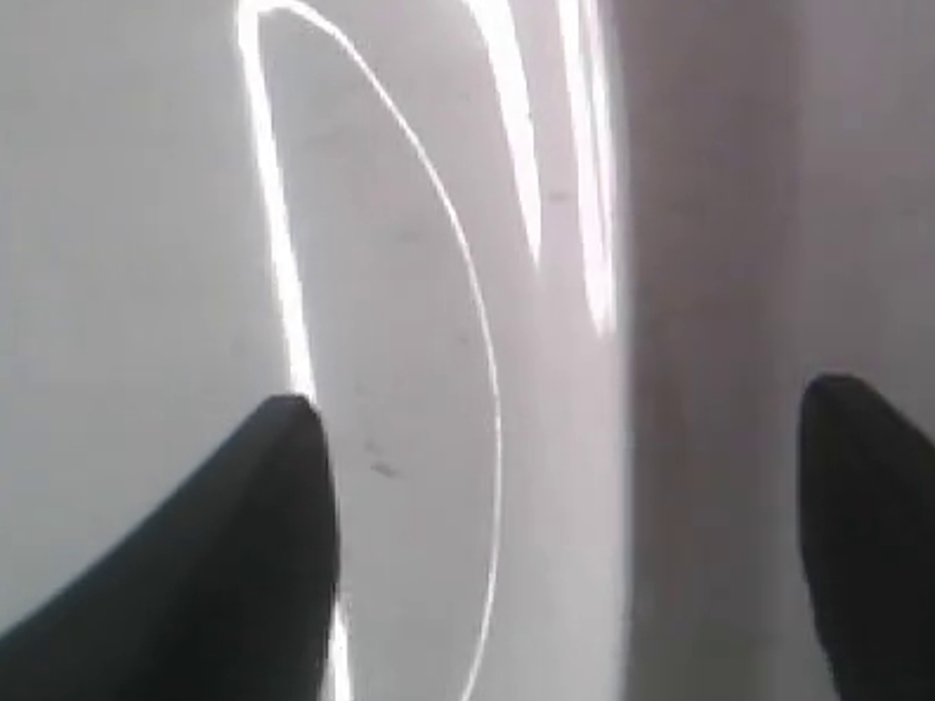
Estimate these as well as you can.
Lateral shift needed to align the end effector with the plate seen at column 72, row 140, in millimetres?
The left/right displacement of the plate seen at column 72, row 140 relative to the tool tip is 79 mm to the left.
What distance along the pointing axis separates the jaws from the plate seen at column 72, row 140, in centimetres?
In the gripper's forward direction, the gap from the tips to the plate seen at column 72, row 140 measures 9.4 cm.
